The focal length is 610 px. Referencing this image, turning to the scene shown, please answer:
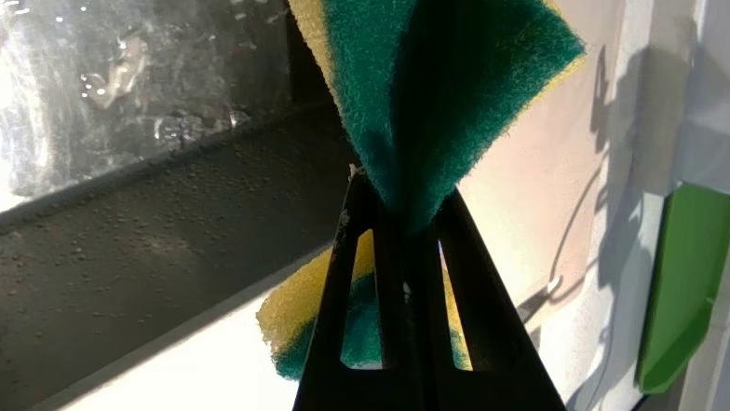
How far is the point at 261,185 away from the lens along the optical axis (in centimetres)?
46.6

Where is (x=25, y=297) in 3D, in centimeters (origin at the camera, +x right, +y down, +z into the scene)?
(-20.4, 5.5, 35.8)

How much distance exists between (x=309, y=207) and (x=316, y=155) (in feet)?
0.263

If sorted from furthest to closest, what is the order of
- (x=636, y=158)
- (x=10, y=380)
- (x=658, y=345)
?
1. (x=658, y=345)
2. (x=636, y=158)
3. (x=10, y=380)

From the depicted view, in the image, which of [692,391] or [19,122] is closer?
[19,122]

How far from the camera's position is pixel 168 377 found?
0.323 meters

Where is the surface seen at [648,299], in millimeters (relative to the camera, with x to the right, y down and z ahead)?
(386, 128, 836)

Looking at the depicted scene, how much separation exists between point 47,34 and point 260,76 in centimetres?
17.8

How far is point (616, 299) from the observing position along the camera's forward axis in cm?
75.0

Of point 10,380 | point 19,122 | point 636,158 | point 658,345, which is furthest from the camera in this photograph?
point 658,345

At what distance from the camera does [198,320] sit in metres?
0.338

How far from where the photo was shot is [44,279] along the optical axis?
0.374 meters

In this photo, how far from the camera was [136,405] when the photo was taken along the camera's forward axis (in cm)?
31.4

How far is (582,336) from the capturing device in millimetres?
714

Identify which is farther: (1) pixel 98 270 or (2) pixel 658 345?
(2) pixel 658 345

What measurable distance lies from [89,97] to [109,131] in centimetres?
3.0

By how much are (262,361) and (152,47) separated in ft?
0.847

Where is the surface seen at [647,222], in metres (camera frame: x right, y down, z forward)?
(0.337, 0.020, 0.732)

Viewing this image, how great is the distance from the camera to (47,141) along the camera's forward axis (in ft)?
1.408

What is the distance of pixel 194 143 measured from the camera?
51.0 centimetres

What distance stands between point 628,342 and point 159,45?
70.0 centimetres

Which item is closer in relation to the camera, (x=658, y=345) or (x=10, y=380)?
(x=10, y=380)

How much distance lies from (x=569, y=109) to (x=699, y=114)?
169 millimetres
